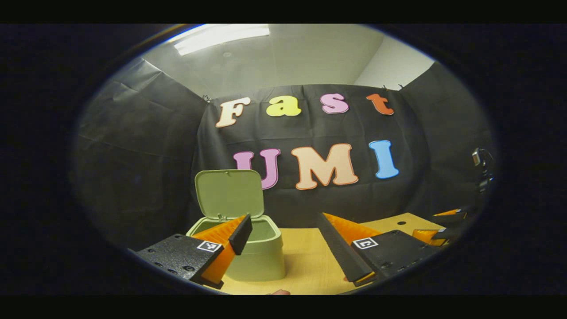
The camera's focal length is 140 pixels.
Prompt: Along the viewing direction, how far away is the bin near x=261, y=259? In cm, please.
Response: ~23.3 cm

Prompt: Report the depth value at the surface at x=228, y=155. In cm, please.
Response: ~88.9 cm

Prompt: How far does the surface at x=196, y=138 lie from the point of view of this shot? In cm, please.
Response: ~96.9 cm

